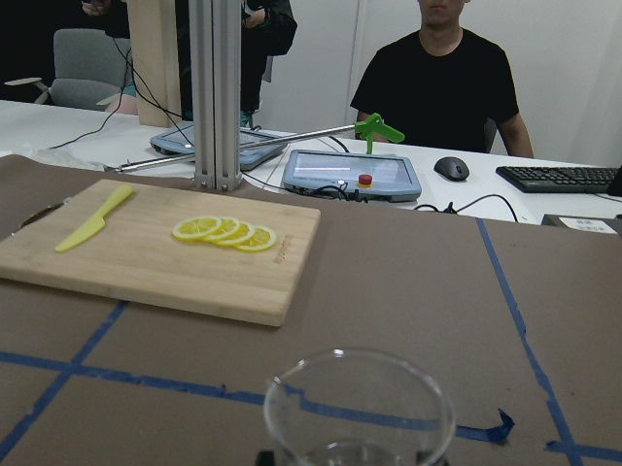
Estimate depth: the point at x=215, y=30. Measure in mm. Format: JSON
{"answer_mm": 584}
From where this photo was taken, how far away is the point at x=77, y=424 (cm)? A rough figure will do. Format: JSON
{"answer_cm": 32}
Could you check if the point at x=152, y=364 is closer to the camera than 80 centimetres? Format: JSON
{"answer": true}
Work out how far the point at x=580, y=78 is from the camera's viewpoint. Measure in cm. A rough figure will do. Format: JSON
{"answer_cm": 234}
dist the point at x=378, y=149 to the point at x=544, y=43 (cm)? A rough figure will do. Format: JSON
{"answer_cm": 160}
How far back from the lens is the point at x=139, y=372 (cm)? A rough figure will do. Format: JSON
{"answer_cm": 37}
